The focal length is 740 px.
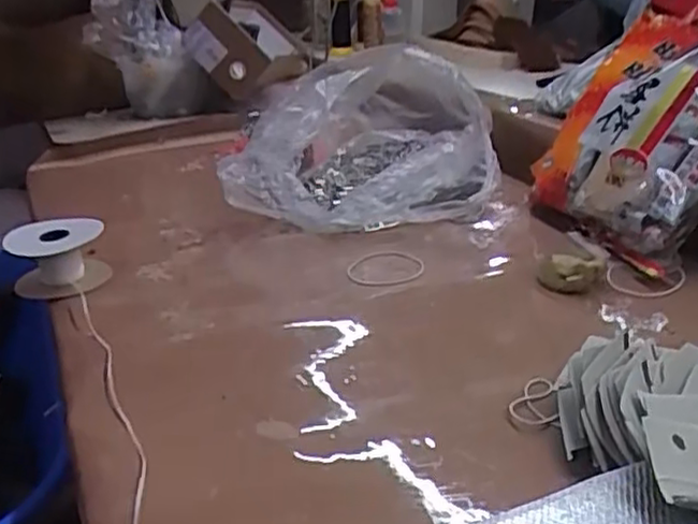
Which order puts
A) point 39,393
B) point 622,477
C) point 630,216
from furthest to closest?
point 39,393 → point 630,216 → point 622,477

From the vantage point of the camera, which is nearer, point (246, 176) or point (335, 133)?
point (246, 176)

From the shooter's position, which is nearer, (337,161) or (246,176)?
(246,176)

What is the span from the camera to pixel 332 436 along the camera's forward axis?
0.506 m

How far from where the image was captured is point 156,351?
2.024ft

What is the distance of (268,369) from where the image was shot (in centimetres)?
57.1

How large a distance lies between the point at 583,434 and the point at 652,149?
1.180ft

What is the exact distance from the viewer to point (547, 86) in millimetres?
1012

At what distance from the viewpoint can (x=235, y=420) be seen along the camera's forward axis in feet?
1.746

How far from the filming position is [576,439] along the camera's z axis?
0.463m

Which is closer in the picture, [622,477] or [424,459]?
[622,477]

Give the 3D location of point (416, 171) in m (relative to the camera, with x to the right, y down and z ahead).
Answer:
(0.076, -0.102, 0.834)

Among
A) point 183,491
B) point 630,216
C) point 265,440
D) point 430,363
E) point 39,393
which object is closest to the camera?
point 183,491

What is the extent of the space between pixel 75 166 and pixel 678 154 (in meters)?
0.835

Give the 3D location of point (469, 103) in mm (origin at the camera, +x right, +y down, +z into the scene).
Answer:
(146, -191, 895)

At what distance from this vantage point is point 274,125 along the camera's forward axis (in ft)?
3.006

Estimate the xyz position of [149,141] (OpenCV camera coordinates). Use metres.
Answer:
(-0.317, -0.192, 1.181)

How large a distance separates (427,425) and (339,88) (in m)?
0.454

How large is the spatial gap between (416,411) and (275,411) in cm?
10.0

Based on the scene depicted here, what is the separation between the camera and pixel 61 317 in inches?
27.49

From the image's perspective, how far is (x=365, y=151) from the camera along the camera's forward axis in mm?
979

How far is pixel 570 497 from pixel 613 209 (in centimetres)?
40.1

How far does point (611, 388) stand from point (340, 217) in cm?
39.4
